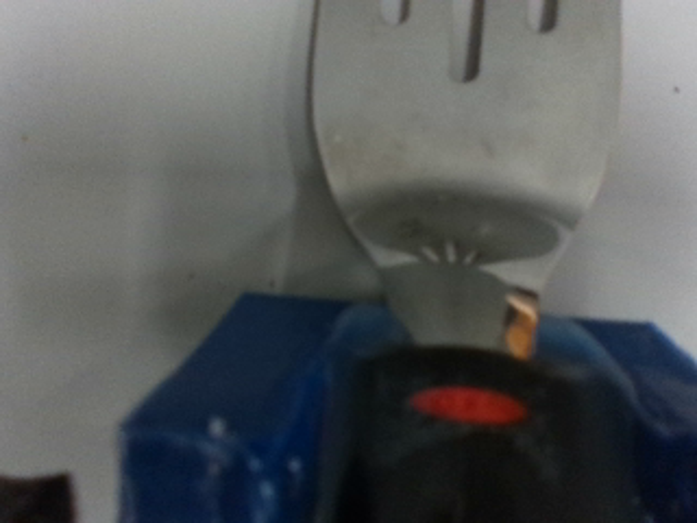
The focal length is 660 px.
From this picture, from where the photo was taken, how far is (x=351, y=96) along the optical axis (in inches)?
3.44

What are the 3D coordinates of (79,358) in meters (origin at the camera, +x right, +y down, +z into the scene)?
(-0.039, 0.014, 0.093)

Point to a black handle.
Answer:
[449,404]

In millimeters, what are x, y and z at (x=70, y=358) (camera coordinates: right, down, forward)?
(-40, 14, 93)

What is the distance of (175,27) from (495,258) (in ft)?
0.192

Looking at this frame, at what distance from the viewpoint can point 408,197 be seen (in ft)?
0.281

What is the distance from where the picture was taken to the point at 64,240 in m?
0.095

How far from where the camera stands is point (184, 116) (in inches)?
3.83

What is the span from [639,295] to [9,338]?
88 millimetres

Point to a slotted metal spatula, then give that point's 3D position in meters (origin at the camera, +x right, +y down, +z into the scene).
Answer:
(458, 131), at (0.013, -0.017, 0.086)

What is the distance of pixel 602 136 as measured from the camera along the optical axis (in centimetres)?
8.6

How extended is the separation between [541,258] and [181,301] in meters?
0.049

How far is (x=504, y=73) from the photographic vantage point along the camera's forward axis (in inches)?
3.43

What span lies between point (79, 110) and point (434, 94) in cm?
5.2

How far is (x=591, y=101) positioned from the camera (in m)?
0.087

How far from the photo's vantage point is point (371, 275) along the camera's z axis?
9.4cm
